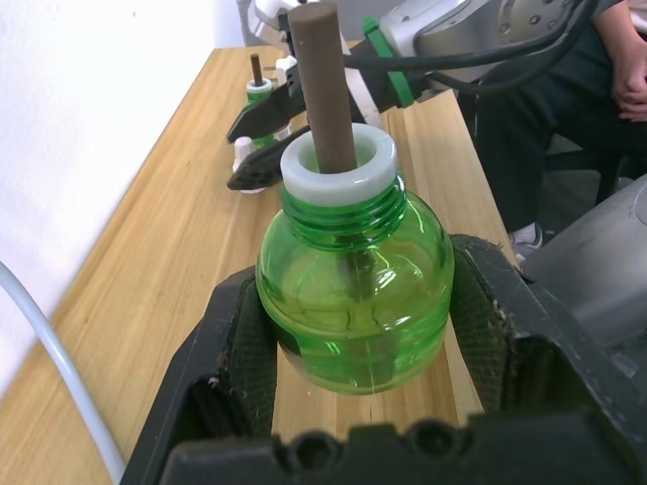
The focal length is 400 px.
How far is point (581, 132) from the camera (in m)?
0.933
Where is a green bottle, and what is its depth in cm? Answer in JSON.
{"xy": [354, 304], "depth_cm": 7.7}
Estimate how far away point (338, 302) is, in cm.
7.8
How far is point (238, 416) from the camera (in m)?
0.066
